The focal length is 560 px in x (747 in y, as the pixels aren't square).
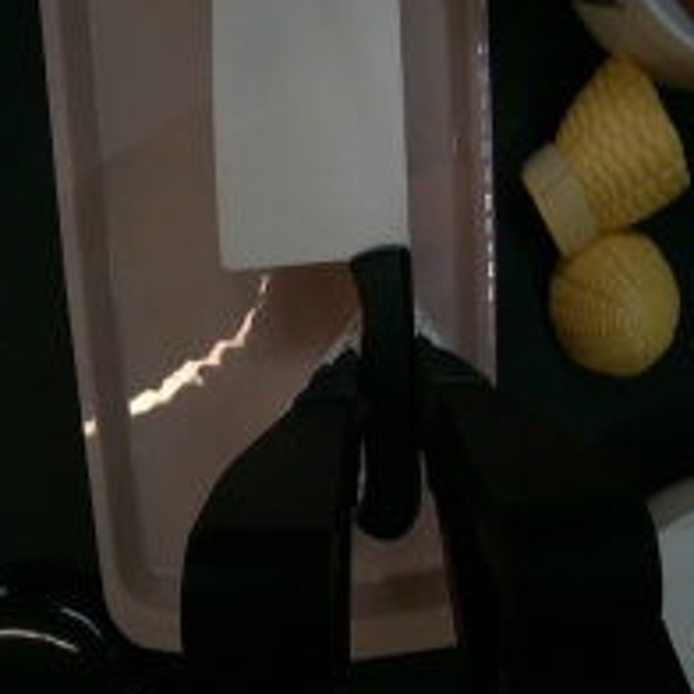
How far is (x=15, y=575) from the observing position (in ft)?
0.721

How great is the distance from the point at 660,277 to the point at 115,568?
0.197 m

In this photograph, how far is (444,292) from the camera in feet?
0.618

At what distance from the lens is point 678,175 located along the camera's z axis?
0.152 meters

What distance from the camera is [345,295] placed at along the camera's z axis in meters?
0.192

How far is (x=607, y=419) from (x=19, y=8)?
0.235 m

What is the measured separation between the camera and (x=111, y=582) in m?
0.204

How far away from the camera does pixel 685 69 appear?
13.8 centimetres

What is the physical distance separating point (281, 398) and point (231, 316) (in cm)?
2.8

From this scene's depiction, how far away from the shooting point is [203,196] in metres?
0.193

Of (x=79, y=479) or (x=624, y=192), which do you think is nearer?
(x=624, y=192)

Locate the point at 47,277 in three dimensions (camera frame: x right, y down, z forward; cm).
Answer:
(-11.2, -1.9, 20.8)

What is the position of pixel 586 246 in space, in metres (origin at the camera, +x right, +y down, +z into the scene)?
(0.074, -0.023, 0.169)

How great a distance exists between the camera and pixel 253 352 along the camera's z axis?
19.8 cm

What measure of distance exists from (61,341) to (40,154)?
52 mm

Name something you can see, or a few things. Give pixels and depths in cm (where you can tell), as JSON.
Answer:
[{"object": "pink tray", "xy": [125, 281], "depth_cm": 19.9}, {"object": "cleaver", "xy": [306, 61]}]
